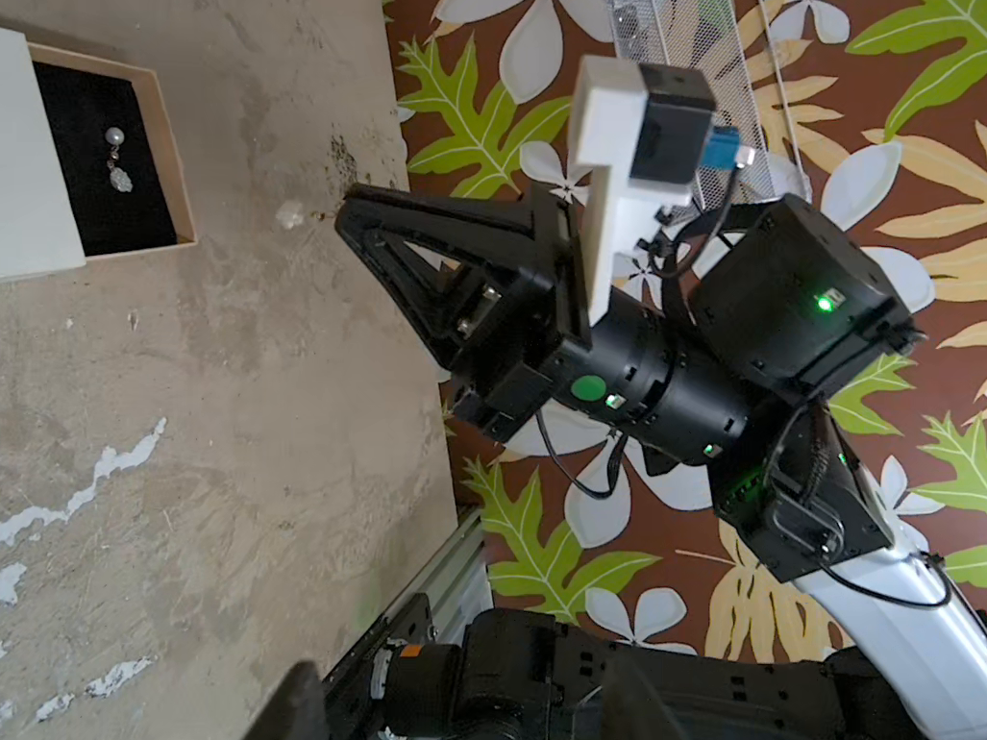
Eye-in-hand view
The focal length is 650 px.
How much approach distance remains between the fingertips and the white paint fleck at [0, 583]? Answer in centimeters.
12.9 centimeters
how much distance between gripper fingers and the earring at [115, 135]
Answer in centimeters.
31.7 centimeters
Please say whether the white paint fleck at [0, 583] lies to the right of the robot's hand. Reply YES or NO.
NO
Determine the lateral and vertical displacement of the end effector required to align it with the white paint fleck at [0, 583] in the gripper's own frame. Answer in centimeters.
left by 19.1 centimeters / down by 11.6 centimeters
